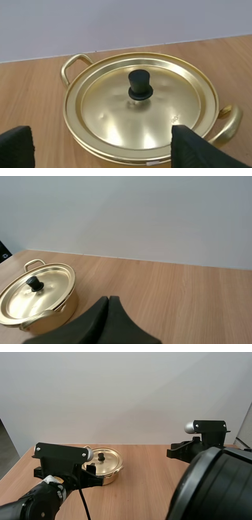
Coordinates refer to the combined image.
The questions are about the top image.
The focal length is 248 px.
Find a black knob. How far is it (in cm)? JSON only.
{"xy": [139, 85], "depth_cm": 25.8}
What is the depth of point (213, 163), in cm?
7.8
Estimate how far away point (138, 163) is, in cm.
21.5
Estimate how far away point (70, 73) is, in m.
0.440
